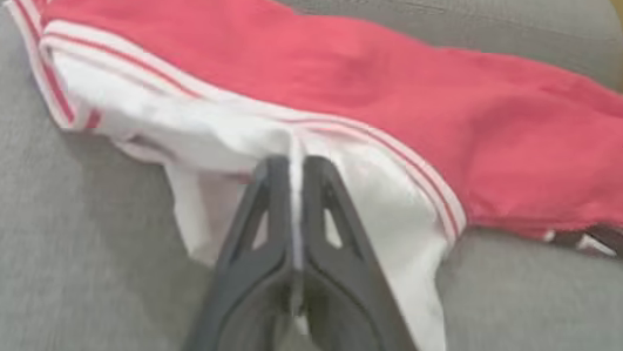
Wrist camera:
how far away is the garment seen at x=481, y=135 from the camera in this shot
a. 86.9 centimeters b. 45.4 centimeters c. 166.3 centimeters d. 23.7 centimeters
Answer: d.
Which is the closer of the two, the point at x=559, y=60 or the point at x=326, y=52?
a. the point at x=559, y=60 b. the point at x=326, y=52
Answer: b.
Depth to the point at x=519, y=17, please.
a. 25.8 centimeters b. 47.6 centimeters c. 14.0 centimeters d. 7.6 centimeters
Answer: b.
